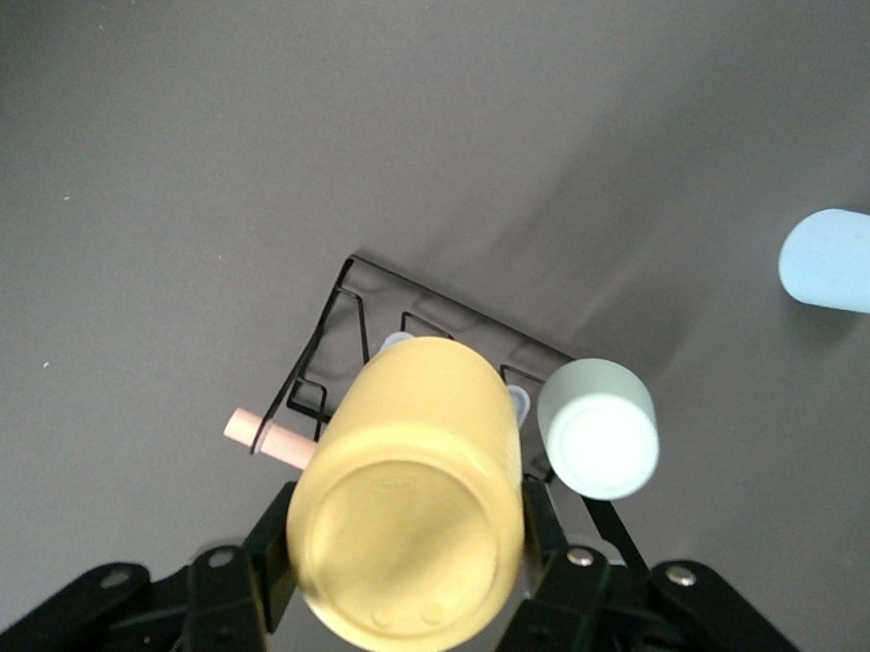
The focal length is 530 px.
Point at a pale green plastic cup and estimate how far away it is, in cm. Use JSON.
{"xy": [598, 427], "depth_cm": 26.9}
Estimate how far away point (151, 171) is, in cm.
37.3
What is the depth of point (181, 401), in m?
0.418
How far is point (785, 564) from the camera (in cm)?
49.3
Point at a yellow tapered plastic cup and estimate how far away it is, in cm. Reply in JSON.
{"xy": [411, 495], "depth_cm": 12.2}
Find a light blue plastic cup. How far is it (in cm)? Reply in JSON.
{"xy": [832, 260], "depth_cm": 36.8}
